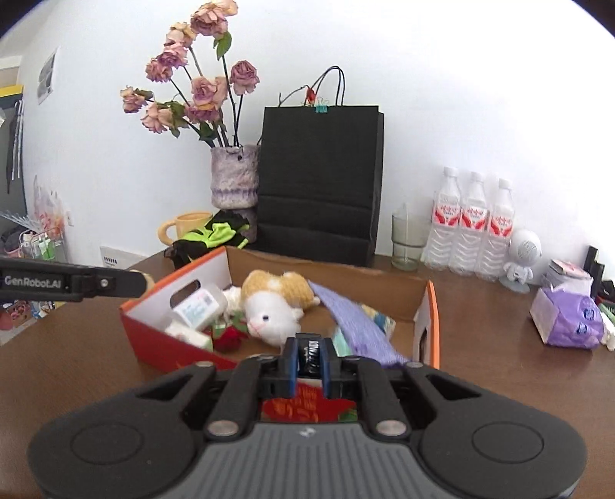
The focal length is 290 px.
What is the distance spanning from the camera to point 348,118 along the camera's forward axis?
476mm

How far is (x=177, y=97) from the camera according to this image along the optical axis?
679 mm

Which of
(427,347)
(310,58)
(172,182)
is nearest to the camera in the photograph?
(427,347)

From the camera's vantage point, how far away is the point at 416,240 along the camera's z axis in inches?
21.91

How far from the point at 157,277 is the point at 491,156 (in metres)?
0.74

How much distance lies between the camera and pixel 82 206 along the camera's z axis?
3.594 ft

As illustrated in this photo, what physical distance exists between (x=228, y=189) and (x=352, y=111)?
317mm

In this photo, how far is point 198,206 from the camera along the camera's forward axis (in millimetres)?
816

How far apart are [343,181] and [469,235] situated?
0.943 feet

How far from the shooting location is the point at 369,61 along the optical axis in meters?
0.50

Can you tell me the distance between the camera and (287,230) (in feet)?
1.98

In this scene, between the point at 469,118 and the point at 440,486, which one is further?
the point at 469,118

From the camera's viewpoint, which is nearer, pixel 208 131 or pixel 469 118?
pixel 469 118

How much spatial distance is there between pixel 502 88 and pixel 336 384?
68.6cm

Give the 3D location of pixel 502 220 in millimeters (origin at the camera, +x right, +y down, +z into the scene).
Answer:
(398, -117, 481)

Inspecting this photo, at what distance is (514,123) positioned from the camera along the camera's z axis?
0.43 metres

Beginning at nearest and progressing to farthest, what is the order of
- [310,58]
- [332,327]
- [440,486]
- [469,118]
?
[440,486], [332,327], [469,118], [310,58]

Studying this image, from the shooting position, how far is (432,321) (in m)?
0.28

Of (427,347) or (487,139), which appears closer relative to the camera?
(427,347)

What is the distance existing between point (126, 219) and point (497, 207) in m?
1.24

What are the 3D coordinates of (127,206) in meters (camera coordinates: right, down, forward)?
(-0.724, -0.281, 0.950)

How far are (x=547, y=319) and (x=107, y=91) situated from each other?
60.74 inches

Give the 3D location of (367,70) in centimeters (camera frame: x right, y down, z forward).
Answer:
(13.0, -46.3, 50.7)
